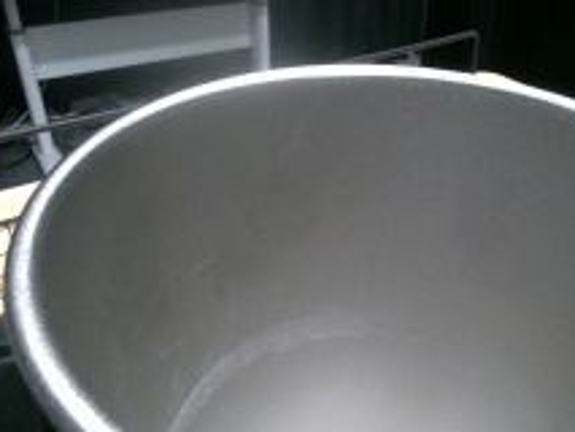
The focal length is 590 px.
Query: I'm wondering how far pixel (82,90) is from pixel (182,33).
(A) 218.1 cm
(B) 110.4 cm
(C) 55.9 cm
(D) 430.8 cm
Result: C
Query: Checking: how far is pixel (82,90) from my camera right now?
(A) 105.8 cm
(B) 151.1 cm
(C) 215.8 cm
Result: C
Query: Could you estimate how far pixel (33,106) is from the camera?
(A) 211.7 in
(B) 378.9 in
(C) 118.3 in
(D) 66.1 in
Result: D
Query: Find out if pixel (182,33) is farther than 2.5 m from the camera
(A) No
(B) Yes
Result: A
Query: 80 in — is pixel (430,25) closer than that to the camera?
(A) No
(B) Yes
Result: B
